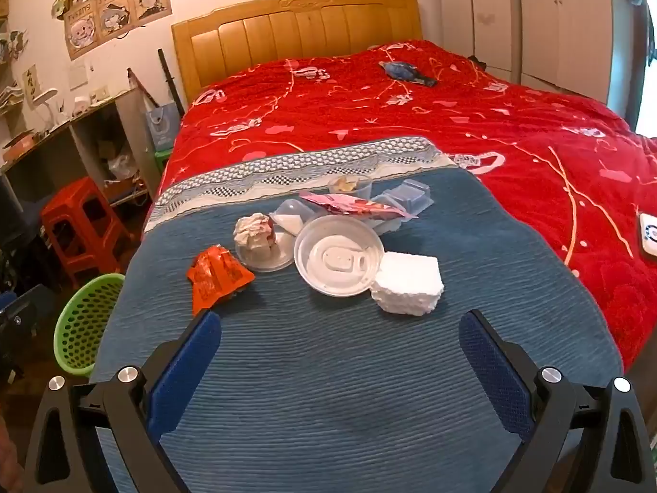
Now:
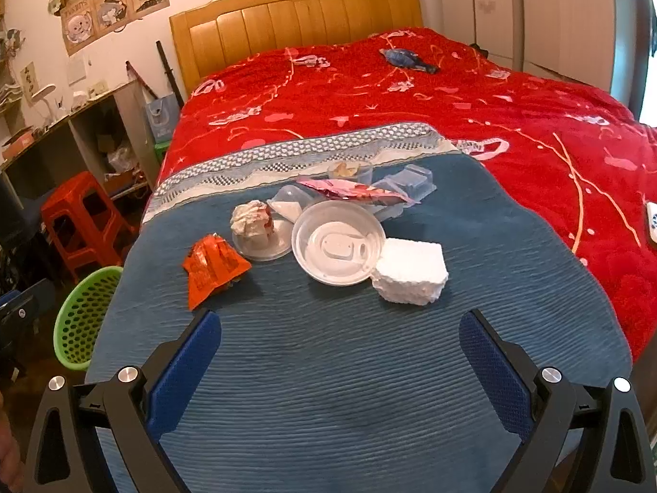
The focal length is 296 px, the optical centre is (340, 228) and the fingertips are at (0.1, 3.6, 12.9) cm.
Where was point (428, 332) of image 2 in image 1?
[425, 341]
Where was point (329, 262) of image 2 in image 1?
[330, 274]
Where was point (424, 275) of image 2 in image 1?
[421, 287]
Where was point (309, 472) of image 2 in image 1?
[310, 474]
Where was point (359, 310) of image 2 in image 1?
[359, 320]
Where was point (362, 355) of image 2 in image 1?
[362, 363]
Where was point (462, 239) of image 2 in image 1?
[458, 252]
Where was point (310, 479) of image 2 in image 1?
[311, 481]
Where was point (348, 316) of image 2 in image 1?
[348, 325]
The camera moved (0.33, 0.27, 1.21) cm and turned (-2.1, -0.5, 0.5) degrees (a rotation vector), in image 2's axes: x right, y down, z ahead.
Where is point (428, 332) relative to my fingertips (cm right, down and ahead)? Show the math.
In image 1: (425, 341)
Lens distortion: small
Without the rotation = (425, 341) rotated by (2.1, 0.5, -0.5) degrees = (428, 328)
Disparity in y = 328 - 332 = -4 px, too small to triangulate
Depth ~ 22.7 cm
Right of the camera ~ 7.4 cm
Down from the camera ~ 8.7 cm
Offset = (right, down, depth) - fingertips = (7.4, 8.7, 22.7) - (0.1, 3.6, 12.9) = (7.3, 5.1, 9.8) cm
Would closing now pinch that exact spot? no
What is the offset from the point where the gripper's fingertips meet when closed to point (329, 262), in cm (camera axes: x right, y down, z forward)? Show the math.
In image 1: (330, 274)
Lens distortion: small
Without the rotation = (330, 274) rotated by (2.1, 0.5, -0.5) degrees = (333, 263)
Disparity in x = 333 - 329 = 4 px, too small to triangulate
Depth ~ 29.4 cm
Right of the camera = (x - centre x) * depth / focal length = (329 - 340) * 29.4 / 296 = -1.1 cm
Down from the camera = (y - centre y) * depth / focal length = (262 - 228) * 29.4 / 296 = 3.4 cm
Offset = (right, down, depth) - fingertips = (-1.1, 3.4, 29.4) - (0.1, 3.6, 12.9) = (-1.2, -0.2, 16.5) cm
Would closing now pinch that exact spot? no
